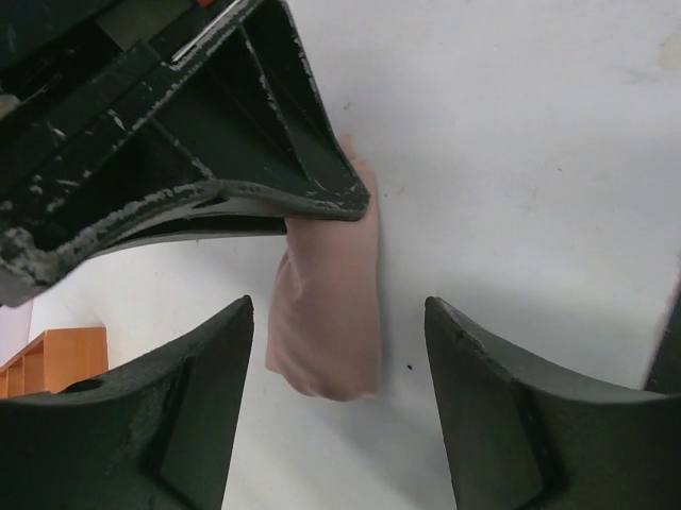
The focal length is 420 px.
Input: Which one's nearer, the surface at x=564, y=117 or the surface at x=555, y=407?
Output: the surface at x=555, y=407
Input: How far does the camera sit from the surface at x=567, y=456?
Output: around 5.8 cm
Input: What distance separates the surface at x=555, y=407 from the surface at x=401, y=135?
Output: around 13.0 cm
Input: From this vantage point, how far off is the surface at x=281, y=75?
Output: around 13.1 cm
Input: Compute the depth of the surface at x=231, y=315 in camera coordinates.
Output: around 12.3 cm
Input: Please tell me the depth of the surface at x=576, y=78 as seen from the camera.
Output: around 12.5 cm
Input: Tell me how far it is between the surface at x=576, y=78 and the surface at x=281, y=75.
Output: around 9.0 cm
Input: Depth of the surface at x=401, y=135 from the viewer?
Output: around 16.8 cm
